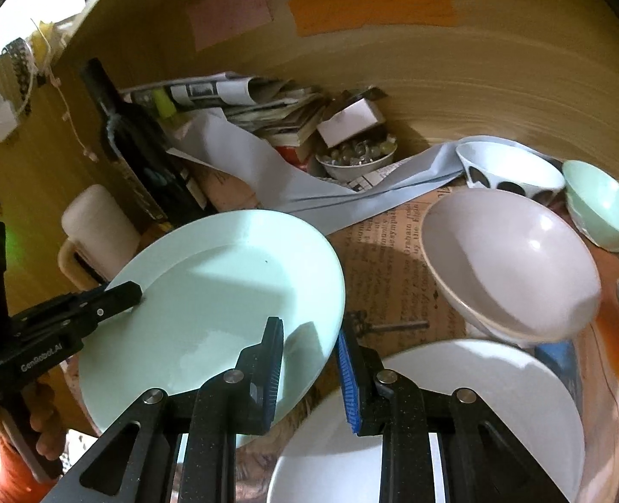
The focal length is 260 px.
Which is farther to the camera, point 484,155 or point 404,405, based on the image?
point 484,155

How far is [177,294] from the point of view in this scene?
0.17m

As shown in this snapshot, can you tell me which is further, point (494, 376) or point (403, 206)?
point (403, 206)

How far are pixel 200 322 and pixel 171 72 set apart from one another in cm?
46.1

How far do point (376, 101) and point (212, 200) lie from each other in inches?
9.98

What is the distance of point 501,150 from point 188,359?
40.9cm

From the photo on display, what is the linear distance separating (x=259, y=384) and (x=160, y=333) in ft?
0.36

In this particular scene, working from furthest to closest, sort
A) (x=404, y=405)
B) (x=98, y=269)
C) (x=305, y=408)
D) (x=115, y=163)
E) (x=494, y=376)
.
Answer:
(x=98, y=269) → (x=115, y=163) → (x=305, y=408) → (x=494, y=376) → (x=404, y=405)

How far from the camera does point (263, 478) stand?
124 millimetres

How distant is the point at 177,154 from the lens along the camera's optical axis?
251 mm

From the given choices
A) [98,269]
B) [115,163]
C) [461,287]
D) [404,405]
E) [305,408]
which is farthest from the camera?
[98,269]

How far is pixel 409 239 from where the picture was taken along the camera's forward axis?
245 mm

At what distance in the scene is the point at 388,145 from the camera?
0.966ft

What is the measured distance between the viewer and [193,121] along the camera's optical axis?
0.836 ft

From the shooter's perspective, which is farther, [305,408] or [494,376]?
[305,408]

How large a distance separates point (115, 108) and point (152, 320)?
23.1cm

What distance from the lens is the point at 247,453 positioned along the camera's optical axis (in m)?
0.14

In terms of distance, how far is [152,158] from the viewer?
0.24 m

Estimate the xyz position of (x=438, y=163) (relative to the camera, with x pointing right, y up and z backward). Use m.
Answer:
(0.157, 0.108, -0.283)

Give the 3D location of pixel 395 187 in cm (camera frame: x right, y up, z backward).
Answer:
(10.0, 7.5, -29.0)

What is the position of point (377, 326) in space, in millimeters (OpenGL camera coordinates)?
(52, -56, -189)

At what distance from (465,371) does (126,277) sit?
249 mm

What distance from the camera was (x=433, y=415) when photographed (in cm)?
6.2
